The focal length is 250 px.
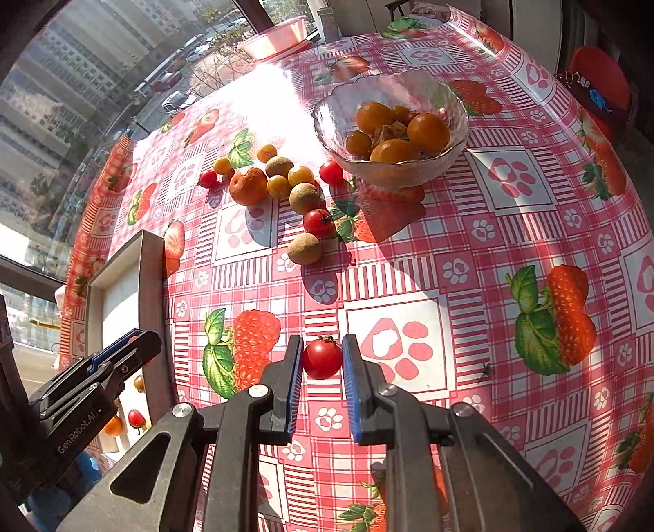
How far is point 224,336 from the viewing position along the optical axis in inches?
8.08

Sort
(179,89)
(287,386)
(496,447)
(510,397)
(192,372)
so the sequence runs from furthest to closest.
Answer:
(179,89), (192,372), (510,397), (287,386), (496,447)

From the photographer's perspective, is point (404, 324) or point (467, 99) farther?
point (467, 99)

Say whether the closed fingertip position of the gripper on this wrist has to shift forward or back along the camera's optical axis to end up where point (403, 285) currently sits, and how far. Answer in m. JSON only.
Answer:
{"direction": "forward", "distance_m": 0.037}

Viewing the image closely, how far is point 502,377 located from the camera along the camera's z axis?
0.12m

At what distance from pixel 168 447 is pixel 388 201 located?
0.20m

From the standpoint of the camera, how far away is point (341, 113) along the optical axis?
0.637 ft

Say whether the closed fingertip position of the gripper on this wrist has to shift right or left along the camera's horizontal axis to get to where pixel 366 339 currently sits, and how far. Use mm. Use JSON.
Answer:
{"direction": "right", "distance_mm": 30}

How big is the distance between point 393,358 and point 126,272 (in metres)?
0.37

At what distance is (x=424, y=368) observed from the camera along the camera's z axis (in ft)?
0.48

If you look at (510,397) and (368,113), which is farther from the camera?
(368,113)

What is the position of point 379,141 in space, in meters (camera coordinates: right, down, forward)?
(0.047, -0.111, 0.177)

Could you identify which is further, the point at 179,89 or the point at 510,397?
the point at 179,89

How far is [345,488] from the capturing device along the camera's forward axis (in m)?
0.14

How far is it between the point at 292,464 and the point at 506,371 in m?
0.17

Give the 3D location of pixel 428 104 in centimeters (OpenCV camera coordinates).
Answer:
(10.0, -16.2, 17.6)

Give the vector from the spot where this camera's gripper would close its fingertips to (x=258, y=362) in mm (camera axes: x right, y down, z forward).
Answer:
(-51, 30, 59)

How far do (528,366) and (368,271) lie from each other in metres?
0.14

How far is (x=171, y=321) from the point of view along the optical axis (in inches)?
9.31

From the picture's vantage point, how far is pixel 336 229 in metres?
0.20

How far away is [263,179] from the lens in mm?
215

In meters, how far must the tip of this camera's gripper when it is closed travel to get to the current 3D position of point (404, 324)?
0.06

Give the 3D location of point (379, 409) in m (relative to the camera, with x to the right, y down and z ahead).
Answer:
(0.019, 0.042, 0.073)

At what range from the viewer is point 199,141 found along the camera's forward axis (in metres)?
0.33

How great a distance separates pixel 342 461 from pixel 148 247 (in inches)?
11.51

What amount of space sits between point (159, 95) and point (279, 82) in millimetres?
4427

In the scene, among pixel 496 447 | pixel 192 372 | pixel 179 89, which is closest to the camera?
pixel 496 447
